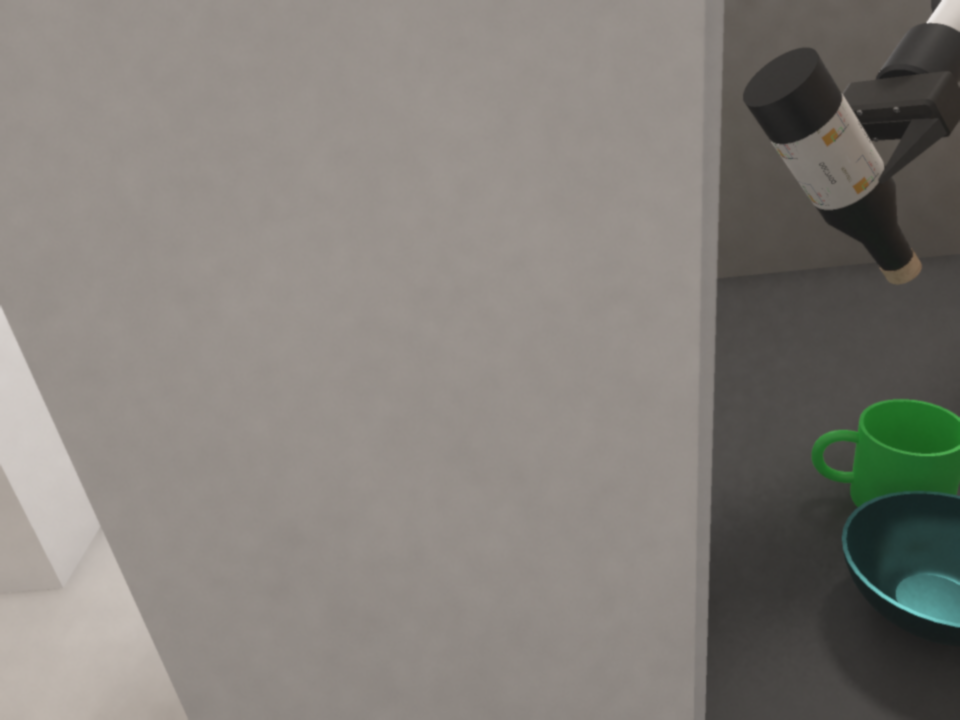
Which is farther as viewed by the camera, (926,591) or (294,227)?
(926,591)

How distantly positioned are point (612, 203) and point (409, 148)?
44 millimetres

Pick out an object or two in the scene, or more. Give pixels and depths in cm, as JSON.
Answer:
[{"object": "mug", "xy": [895, 465], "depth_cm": 69.3}]

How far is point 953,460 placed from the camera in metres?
0.683

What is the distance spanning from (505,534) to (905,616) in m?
0.478

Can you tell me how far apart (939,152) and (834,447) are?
1.659 feet

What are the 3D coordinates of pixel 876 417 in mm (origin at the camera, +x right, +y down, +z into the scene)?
(358, 52, 752)

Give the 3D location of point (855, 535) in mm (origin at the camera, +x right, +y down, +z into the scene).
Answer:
(301, 141, 666)

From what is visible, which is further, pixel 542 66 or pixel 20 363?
pixel 20 363

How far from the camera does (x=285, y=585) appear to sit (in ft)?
0.842

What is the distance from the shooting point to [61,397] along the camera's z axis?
0.235 metres

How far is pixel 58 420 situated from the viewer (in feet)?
0.787

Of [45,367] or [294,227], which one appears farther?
[45,367]

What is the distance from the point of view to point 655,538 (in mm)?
216

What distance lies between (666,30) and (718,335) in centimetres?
92.5

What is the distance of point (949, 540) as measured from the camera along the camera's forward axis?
673mm

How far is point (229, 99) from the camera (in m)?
0.178

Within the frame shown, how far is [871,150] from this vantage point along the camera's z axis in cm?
65.0
